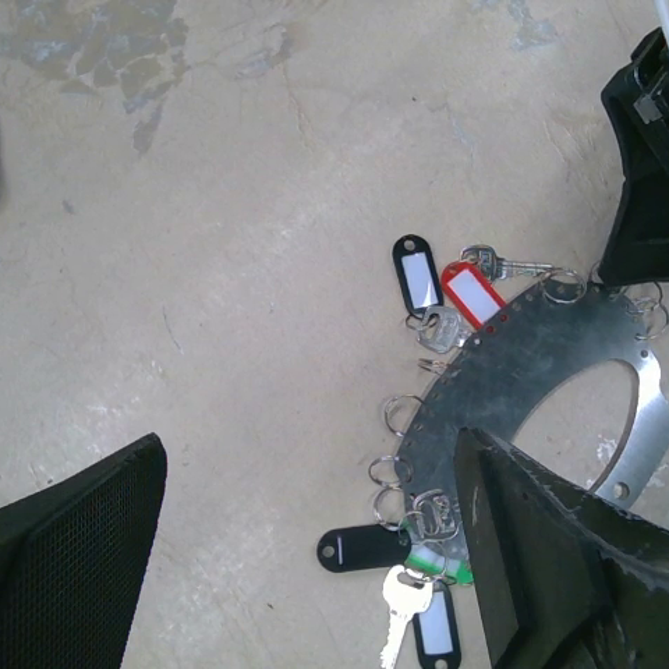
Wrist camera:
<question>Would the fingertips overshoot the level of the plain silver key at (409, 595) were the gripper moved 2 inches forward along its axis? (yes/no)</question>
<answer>Yes.</answer>
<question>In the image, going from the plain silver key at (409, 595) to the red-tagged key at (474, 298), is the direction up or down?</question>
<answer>Up.</answer>
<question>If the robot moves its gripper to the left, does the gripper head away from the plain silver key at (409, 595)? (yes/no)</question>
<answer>Yes.</answer>
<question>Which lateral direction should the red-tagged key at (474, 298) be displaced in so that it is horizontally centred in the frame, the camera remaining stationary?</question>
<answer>Left.</answer>
